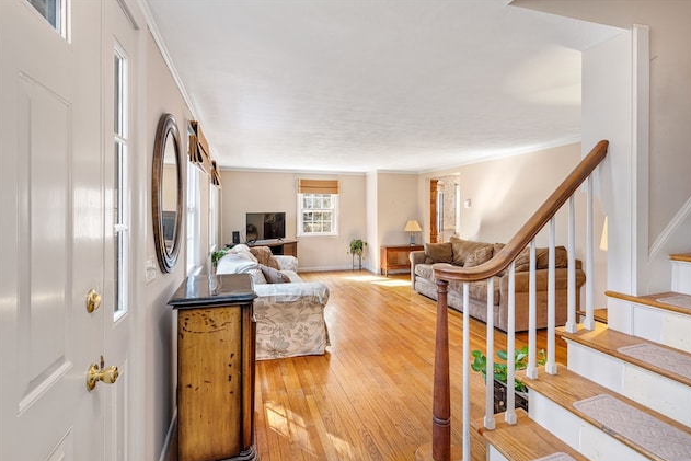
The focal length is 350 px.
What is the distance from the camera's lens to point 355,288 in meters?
6.29

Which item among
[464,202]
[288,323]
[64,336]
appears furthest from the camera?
[464,202]

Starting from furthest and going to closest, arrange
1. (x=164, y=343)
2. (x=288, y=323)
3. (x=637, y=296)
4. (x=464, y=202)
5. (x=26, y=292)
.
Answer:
(x=464, y=202) > (x=288, y=323) > (x=164, y=343) > (x=637, y=296) > (x=26, y=292)

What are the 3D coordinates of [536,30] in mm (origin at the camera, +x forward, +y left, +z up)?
(1787, -982, 1033)

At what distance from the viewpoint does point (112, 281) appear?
3.88 feet

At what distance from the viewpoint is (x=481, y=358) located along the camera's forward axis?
1958mm

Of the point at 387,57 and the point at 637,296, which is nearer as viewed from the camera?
the point at 637,296

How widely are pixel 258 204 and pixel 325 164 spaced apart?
1.84 metres

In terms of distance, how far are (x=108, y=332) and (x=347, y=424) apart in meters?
1.64

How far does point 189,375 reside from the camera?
178 centimetres

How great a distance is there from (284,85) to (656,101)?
2.19 meters

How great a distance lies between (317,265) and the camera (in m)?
8.07

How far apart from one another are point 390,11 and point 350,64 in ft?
1.97

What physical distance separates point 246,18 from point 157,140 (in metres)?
0.75

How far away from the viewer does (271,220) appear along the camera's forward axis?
24.3 ft

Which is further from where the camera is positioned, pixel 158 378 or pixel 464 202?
pixel 464 202

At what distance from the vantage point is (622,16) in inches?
65.2

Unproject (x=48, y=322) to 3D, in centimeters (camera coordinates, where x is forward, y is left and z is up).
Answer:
(77, 66, -21)

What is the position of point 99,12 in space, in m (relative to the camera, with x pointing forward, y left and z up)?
(1.08, 0.77, 0.68)

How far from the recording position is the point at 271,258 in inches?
218

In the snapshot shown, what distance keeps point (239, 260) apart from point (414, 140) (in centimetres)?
266

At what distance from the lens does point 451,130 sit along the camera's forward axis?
3.98m

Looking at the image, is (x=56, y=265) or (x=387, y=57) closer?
(x=56, y=265)
